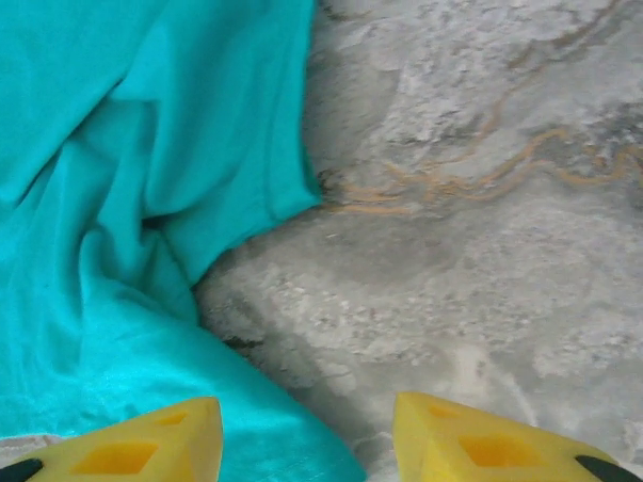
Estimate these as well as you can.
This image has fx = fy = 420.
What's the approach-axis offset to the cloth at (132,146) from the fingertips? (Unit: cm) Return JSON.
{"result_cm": 10.9}
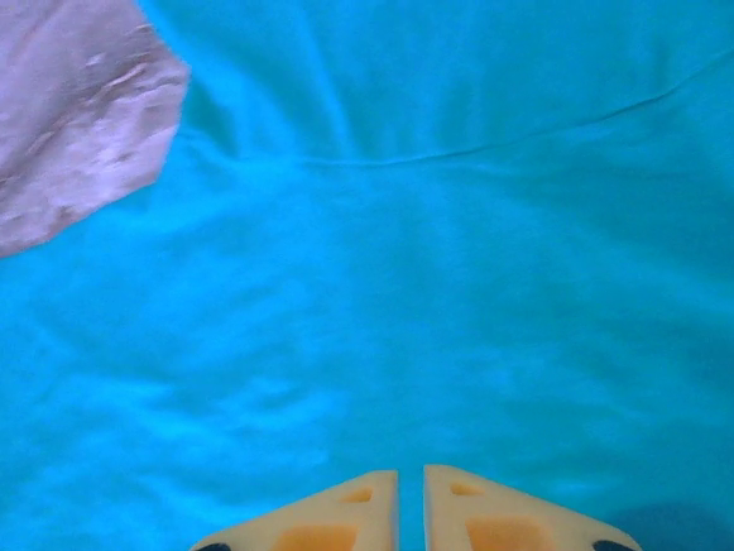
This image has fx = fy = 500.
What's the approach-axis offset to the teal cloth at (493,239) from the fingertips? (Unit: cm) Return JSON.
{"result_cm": 5.3}
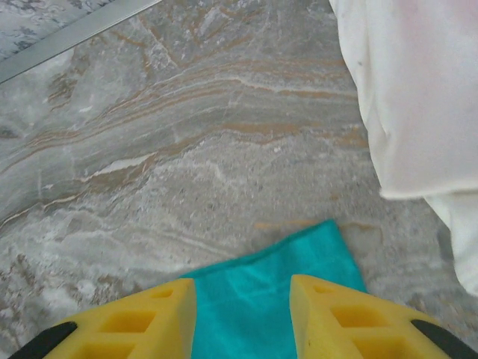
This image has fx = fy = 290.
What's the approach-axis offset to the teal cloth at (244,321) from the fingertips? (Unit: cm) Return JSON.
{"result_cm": 4.4}
